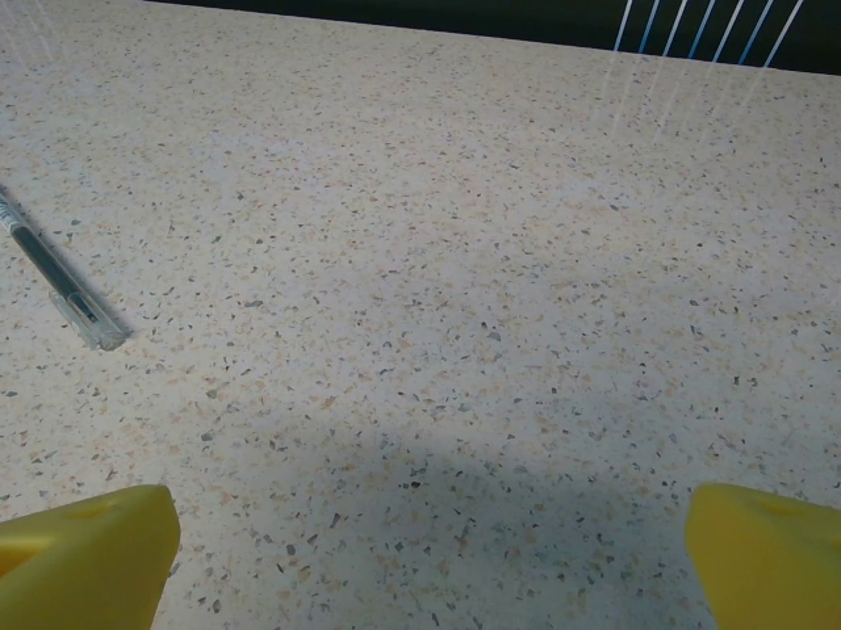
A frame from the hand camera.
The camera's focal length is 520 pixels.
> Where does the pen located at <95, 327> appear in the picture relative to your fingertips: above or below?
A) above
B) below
A
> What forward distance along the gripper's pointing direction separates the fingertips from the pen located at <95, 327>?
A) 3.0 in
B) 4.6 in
B
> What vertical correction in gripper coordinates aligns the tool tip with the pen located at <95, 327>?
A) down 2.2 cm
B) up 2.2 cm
A
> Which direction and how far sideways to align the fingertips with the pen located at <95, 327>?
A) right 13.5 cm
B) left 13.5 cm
B
